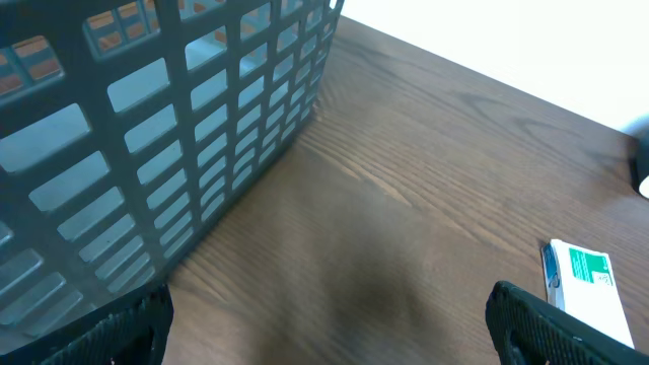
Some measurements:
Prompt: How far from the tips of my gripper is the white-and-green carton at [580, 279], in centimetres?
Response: 31

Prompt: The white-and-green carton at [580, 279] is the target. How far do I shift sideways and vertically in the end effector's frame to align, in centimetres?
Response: right by 23 and down by 14

